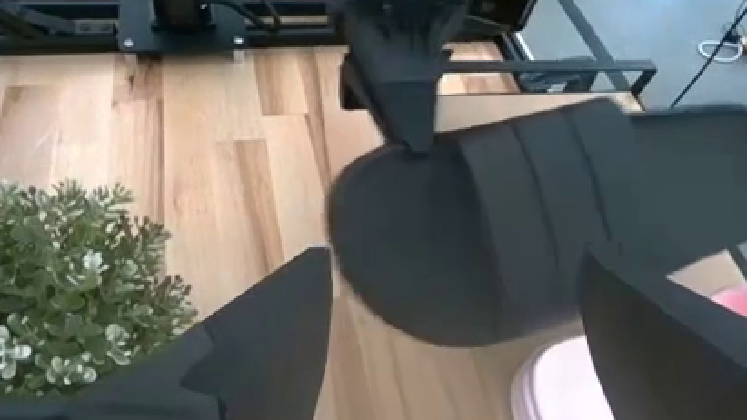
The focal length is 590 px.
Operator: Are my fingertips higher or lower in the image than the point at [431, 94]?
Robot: lower
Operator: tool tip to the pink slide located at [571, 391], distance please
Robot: about 11.0 inches
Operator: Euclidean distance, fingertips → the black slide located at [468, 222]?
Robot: about 6.3 inches
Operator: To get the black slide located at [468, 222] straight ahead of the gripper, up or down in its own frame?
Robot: down
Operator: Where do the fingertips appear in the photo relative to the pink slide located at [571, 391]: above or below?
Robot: above
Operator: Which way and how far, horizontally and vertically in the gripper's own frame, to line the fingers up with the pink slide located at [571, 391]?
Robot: right 3.5 inches, down 7.6 inches
